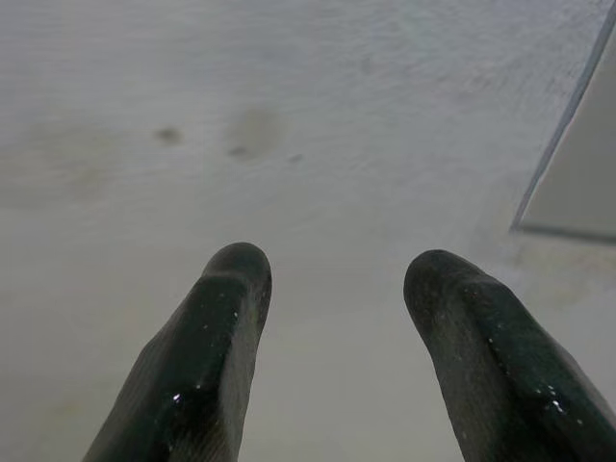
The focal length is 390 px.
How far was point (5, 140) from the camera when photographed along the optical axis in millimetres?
206

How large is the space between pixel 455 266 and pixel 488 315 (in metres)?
0.021

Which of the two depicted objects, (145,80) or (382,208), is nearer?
(145,80)

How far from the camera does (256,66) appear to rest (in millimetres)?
190

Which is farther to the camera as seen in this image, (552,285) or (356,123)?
(552,285)

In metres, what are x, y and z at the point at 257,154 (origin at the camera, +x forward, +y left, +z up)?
(0.213, 0.031, 0.041)

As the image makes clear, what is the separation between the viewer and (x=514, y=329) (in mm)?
65

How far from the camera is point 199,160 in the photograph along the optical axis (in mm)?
214

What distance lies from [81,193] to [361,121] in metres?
0.163

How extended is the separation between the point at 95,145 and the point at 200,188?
58mm

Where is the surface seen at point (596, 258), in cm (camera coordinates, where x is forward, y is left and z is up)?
(25.1, -18.1, -1.8)

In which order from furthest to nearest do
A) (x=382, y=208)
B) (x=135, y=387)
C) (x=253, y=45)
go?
(x=382, y=208), (x=253, y=45), (x=135, y=387)

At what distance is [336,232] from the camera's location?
23.7cm

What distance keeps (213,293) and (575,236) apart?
247 millimetres

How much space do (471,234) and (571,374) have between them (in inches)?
7.51

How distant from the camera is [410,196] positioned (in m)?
0.227

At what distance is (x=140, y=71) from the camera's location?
0.190 metres

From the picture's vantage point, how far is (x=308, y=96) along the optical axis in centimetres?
19.8

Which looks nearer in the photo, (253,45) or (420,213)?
(253,45)

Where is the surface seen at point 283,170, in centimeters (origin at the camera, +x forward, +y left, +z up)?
(21.8, 1.7, 3.3)

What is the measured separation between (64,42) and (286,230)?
14.4 centimetres

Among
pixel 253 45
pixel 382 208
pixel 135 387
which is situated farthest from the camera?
pixel 382 208

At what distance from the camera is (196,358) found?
5.9 centimetres
